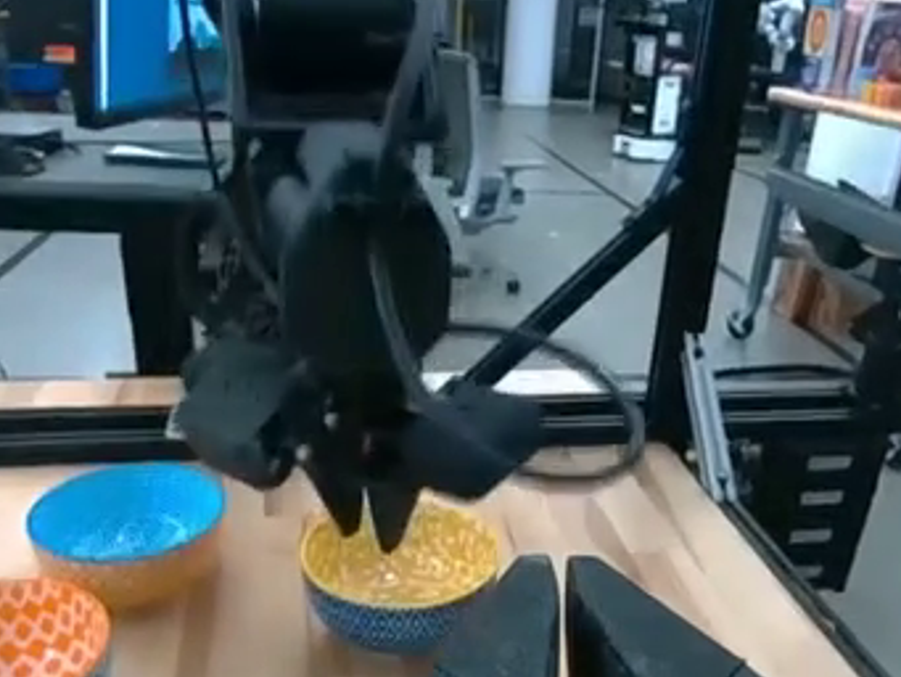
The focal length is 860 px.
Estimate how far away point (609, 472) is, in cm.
76.7
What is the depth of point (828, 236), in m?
3.55
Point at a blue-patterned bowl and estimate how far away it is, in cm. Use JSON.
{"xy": [125, 522], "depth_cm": 58.1}
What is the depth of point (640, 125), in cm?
556.8
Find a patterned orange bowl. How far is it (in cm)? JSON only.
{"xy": [27, 628], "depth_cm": 48.4}
